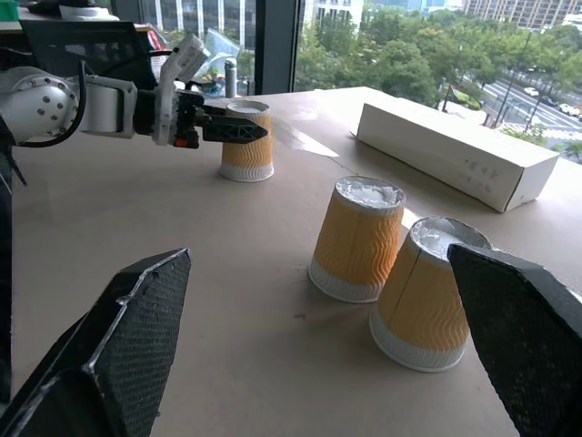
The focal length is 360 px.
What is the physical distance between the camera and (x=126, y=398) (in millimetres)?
64

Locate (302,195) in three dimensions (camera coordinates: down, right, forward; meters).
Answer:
(-0.027, 0.020, 0.432)

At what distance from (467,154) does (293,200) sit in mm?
232

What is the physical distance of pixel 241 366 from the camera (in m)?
0.23

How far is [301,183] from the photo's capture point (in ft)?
1.51

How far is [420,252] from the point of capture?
21.9 cm

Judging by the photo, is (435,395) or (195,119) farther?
(195,119)

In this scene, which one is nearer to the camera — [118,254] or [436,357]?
[436,357]

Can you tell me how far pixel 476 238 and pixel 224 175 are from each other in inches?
12.42

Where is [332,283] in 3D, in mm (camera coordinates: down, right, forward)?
(52, 37, 289)

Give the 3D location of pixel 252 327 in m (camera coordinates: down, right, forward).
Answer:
(0.078, -0.024, 0.259)

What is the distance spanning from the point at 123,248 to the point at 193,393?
164mm

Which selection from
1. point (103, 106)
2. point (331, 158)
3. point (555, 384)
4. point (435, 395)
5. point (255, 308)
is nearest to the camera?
point (555, 384)

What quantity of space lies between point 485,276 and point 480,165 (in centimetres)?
41.4

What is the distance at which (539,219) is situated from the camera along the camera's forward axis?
0.41m

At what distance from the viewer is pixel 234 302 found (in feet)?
0.91

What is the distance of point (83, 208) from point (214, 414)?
276mm

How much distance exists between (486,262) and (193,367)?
0.20 m

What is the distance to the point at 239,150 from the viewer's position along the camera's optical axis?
0.44m

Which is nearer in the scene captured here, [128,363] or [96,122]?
[128,363]

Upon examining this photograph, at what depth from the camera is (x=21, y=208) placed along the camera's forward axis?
371mm

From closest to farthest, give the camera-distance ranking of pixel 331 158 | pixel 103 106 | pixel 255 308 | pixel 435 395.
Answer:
pixel 435 395
pixel 255 308
pixel 103 106
pixel 331 158

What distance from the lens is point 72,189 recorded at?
16.13 inches
